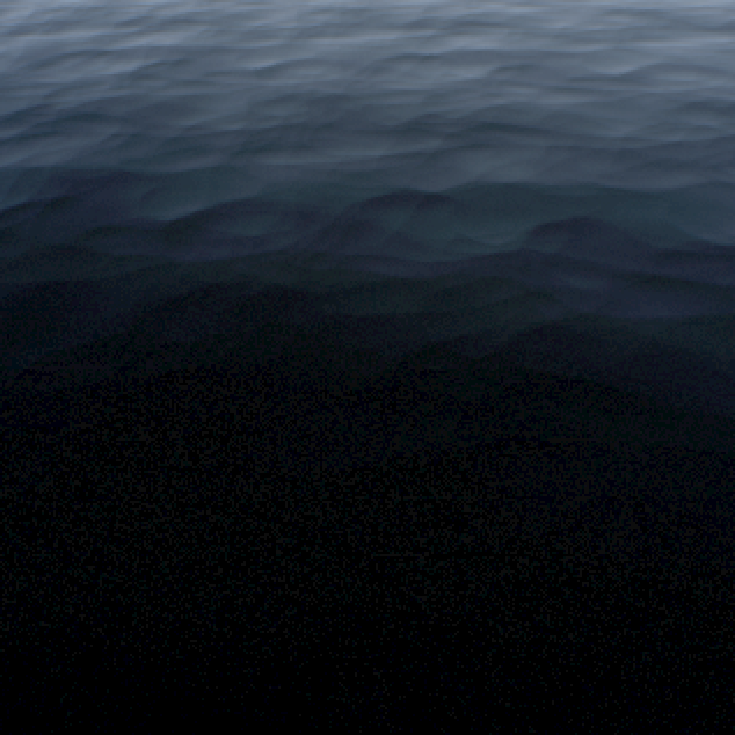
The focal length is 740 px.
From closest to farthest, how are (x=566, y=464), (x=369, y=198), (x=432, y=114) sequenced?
(x=566, y=464), (x=369, y=198), (x=432, y=114)

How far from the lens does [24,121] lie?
3645cm

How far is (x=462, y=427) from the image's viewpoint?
19146mm

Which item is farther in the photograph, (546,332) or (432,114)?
(432,114)

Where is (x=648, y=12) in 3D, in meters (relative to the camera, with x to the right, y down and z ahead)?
(18.80, -24.09, 55.82)

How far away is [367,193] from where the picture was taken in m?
30.5

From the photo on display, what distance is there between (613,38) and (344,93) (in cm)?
2004

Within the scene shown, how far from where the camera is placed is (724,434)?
63.9 feet

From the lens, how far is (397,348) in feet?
71.4

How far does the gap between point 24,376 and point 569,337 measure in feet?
51.5

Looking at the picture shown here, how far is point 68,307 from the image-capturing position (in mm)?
22883

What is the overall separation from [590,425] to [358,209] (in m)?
13.7

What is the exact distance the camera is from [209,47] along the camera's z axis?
47.9 m

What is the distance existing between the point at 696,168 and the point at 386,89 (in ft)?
53.5

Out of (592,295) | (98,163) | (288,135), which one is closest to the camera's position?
(592,295)

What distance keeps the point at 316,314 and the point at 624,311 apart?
30.8ft

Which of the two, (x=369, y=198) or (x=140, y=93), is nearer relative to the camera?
(x=369, y=198)

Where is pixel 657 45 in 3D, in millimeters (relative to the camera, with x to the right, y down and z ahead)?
(17142, -19276, 49119)

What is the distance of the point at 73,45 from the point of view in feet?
158

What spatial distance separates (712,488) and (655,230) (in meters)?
13.3

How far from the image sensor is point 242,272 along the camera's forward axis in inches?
983

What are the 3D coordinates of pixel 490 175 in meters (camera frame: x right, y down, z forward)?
(4.90, -7.87, 32.31)

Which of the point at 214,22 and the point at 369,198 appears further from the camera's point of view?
the point at 214,22
